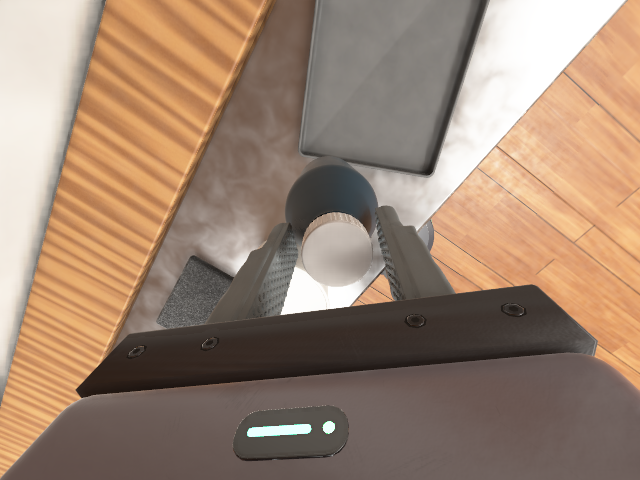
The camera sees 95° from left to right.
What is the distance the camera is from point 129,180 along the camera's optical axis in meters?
0.69

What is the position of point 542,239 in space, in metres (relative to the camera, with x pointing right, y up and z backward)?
(1.271, 0.003, -1.660)

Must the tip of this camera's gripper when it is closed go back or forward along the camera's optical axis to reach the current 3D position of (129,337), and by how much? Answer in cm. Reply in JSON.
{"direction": "back", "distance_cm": 10.3}

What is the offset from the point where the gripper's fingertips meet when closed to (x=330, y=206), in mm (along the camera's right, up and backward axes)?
(-4, 14, 21)

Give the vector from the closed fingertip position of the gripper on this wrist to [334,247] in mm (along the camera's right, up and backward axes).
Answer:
(-3, -8, 52)

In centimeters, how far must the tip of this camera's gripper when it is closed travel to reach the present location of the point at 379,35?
53.8

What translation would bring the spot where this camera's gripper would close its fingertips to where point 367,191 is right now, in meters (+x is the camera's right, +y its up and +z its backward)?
(0.022, 0.027, -0.009)

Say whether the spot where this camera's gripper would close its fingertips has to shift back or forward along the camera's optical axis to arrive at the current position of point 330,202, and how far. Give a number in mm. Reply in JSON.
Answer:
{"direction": "back", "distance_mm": 18}

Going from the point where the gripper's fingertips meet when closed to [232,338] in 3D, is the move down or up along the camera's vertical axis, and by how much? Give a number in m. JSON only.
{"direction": "down", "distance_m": 0.030}

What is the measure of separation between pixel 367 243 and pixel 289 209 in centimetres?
8.3

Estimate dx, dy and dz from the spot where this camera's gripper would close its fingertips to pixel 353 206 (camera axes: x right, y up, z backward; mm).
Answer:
(10, 15, 15)

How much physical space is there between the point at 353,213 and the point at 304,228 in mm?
30

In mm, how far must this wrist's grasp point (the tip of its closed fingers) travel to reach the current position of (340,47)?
527

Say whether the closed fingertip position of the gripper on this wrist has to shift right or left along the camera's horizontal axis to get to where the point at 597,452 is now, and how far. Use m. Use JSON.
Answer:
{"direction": "right", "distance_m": 0.026}

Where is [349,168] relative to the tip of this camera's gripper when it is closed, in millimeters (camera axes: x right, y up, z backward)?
(11, 45, -18)

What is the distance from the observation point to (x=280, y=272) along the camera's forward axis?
0.14 meters

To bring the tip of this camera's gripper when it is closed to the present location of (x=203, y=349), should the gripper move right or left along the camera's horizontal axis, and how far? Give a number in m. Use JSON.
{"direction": "left", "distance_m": 0.038}

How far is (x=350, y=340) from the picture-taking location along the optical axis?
6.4cm

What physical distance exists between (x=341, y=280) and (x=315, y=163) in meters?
0.14

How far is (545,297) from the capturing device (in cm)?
6.4
